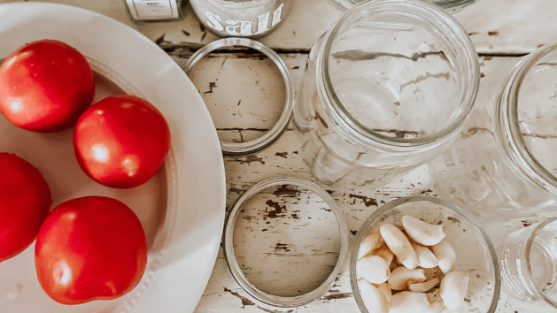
**Question:** 6cm of clearance, enough for the glass mason jar at [384, 90]?
**Answer:** No.

**Question:** Before the grasp: does the metal canning ring at [285, 79] fit within a 5cm grip aperture?
**Answer:** No.

**Question:** What's the camera's distance to the metal canning ring at [285, 79] in cm?
**Answer:** Around 61.9cm.

